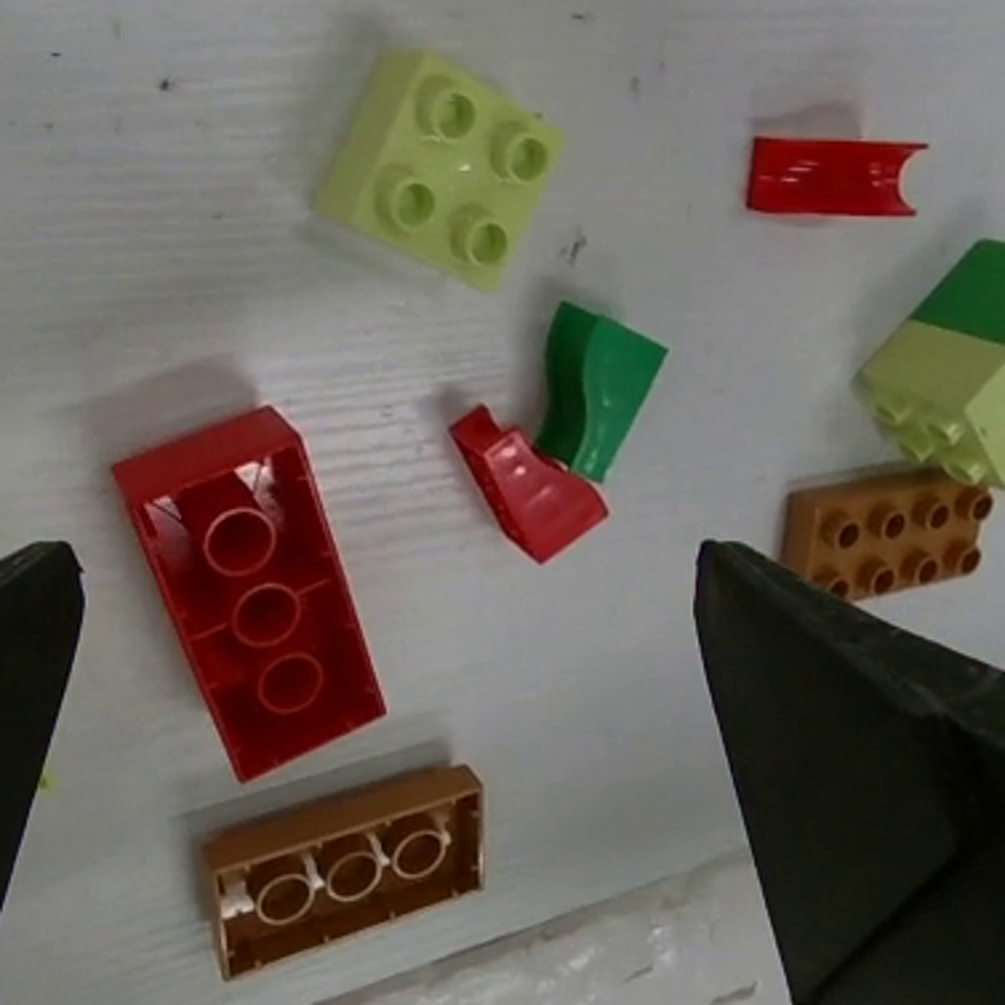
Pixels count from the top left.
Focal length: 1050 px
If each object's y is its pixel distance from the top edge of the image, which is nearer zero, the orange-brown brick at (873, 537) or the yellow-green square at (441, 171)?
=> the yellow-green square
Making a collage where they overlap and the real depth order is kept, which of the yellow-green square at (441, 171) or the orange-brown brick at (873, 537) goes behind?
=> the orange-brown brick
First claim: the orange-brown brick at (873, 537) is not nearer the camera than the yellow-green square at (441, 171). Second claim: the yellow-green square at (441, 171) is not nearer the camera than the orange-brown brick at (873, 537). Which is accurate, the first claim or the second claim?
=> the first claim
